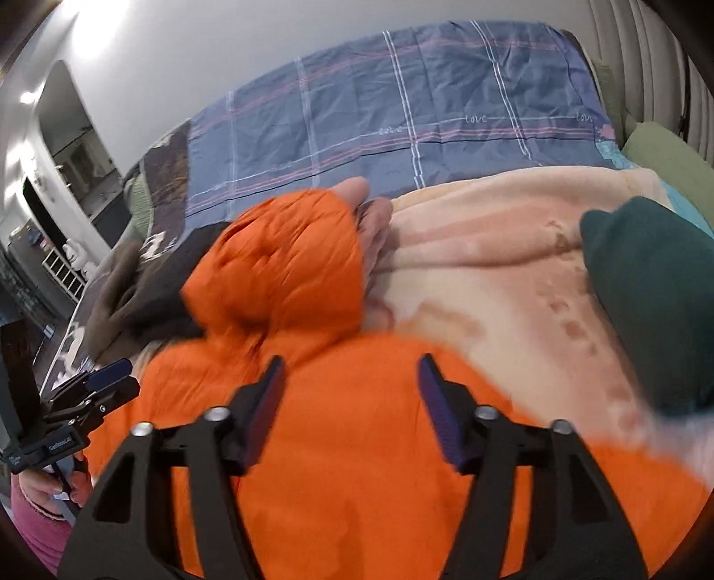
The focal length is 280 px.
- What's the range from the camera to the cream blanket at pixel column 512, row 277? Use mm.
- Roughly 311 millimetres from the viewpoint.
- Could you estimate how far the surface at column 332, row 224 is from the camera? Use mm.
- Estimated at 256 millimetres.
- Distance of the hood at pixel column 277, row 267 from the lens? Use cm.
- The hood at pixel column 277, row 267 sits about 25.2 centimetres away.
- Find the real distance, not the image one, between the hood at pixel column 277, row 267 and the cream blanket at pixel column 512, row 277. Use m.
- roughly 0.283 metres
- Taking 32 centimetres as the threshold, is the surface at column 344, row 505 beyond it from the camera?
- No.
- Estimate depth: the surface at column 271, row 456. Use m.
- 0.194 metres from the camera.
